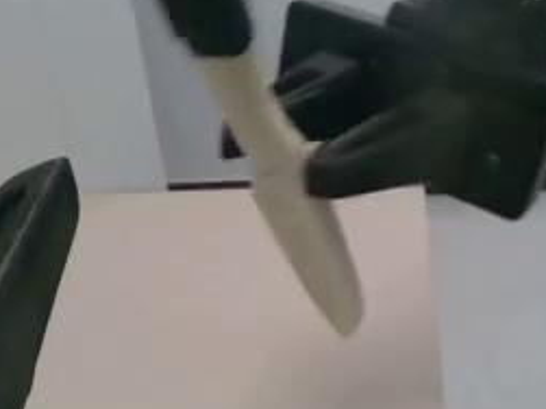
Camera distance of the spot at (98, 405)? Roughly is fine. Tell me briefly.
Close to 620 mm.
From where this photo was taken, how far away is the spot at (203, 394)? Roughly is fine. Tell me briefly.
626 mm, roughly.
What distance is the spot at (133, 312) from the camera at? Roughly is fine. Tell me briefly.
Roughly 763 mm from the viewpoint.
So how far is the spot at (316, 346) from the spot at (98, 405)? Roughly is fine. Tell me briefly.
Roughly 207 mm.
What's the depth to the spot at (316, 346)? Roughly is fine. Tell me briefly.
Depth: 681 mm.
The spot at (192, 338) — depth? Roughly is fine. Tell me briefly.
711 mm from the camera.
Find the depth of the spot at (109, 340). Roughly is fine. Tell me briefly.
Somewhere near 718 mm.
